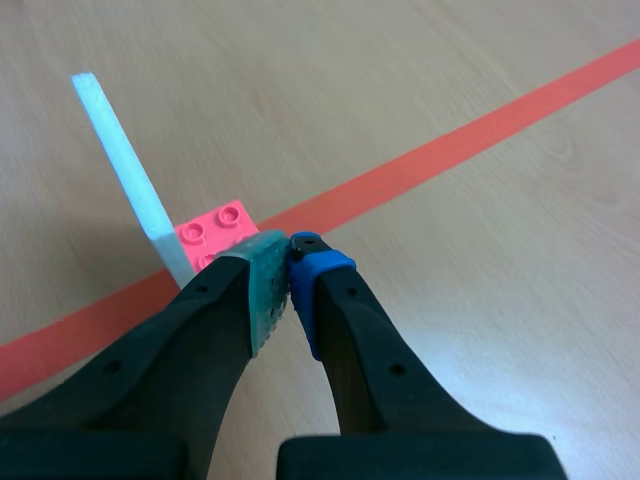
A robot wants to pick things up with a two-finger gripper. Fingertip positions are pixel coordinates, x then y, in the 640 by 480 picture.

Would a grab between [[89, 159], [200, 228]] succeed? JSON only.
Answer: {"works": false, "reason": "finger_hits_object"}

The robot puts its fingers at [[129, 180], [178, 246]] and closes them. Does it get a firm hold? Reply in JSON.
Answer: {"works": false, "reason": "too_narrow"}

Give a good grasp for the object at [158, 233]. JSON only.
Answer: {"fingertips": [[105, 233], [197, 193]]}

